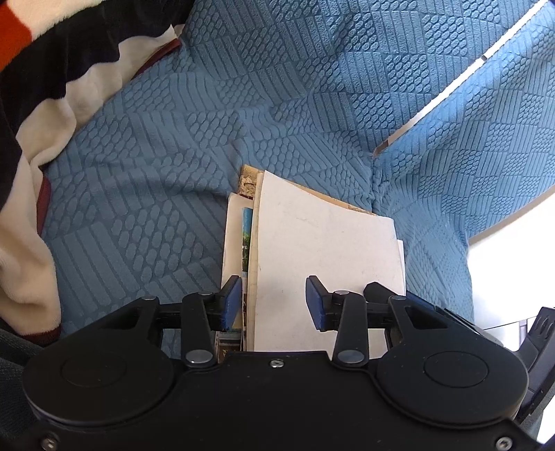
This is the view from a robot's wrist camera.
Work out whether pixel (368, 79) or the picture magazine @ (245, 243) is the more distant one.
Answer: Pixel (368, 79)
Pick the farther one: the textured blue sofa cover @ (173, 155) or the plain white book @ (322, 256).
Answer: The textured blue sofa cover
Pixel (205, 78) from the textured blue sofa cover @ (173, 155), distance in cm? Roughly is fine.
Answer: 13 cm
For pixel (177, 183) and pixel (254, 129), which is farther from the camera?
Answer: Pixel (254, 129)
How far into the scene is pixel (170, 86), counting from the camera in cm? Roughly is fine.
Answer: 25 cm
What's nearer the camera in this picture, pixel (409, 111) or pixel (205, 78)?
Answer: Pixel (205, 78)
Pixel (205, 53): less than 60 cm from camera? Reply YES or NO.
Answer: YES
